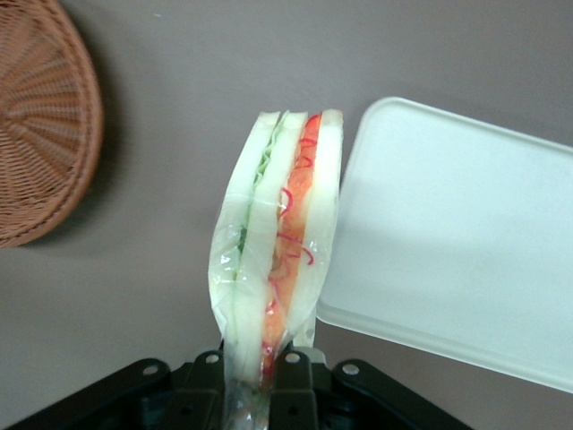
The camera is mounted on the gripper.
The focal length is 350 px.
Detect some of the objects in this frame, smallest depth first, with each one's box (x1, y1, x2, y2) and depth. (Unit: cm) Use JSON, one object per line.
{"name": "brown wicker basket", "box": [0, 0, 103, 247], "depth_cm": 38.2}
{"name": "white plastic tray", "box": [317, 98, 573, 392], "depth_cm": 39.2}

